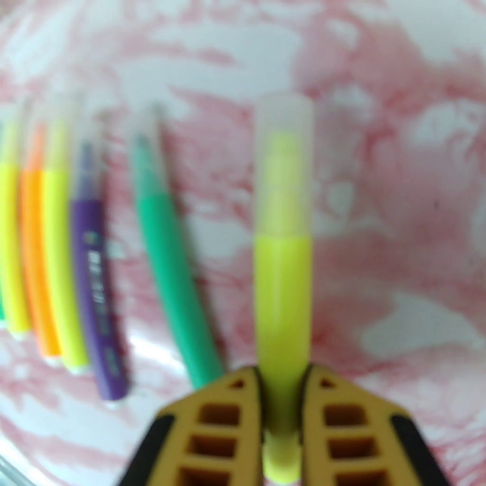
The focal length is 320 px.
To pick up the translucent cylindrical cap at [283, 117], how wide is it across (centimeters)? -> About 1.3 cm.
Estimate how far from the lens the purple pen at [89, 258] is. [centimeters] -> About 11.2 cm.
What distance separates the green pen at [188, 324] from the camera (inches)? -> About 4.4 in.
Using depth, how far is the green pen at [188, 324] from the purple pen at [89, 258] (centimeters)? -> About 5.1 cm.
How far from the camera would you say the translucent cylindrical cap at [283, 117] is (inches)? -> About 2.8 in.
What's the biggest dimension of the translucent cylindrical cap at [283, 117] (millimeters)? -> About 34 mm.
